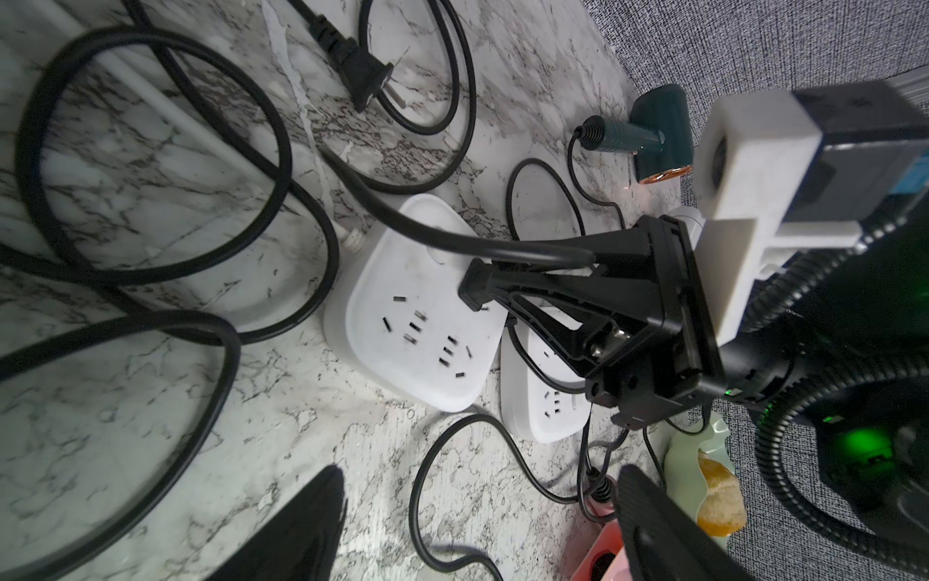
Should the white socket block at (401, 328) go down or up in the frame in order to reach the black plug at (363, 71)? up
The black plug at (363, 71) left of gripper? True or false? true
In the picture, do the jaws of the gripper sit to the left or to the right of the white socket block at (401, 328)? right
